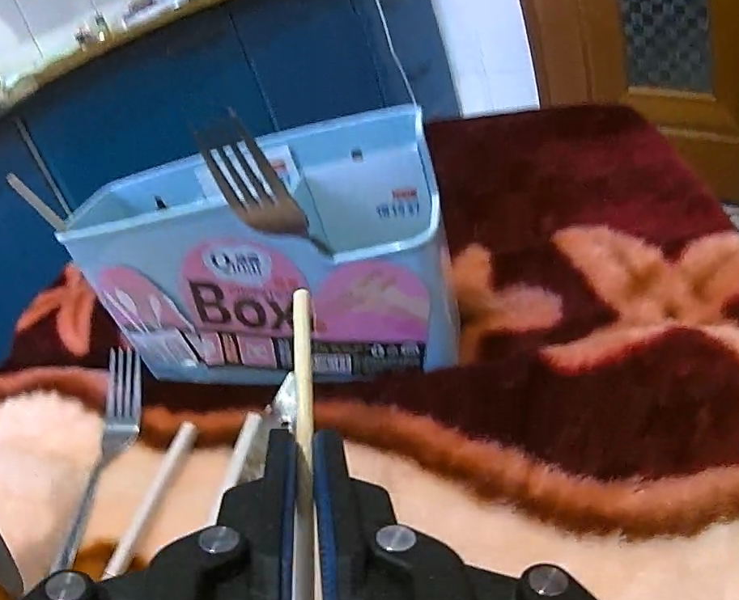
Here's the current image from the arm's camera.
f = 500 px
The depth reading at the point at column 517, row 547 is 15.3 centimeters.
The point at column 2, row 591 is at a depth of 16.9 centimeters.
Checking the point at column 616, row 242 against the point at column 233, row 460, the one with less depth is the point at column 233, row 460.
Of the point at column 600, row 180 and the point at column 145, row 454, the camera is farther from the point at column 600, row 180.
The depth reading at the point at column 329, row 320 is 21.9 centimeters.
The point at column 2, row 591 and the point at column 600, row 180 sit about 44.7 centimeters from each other.
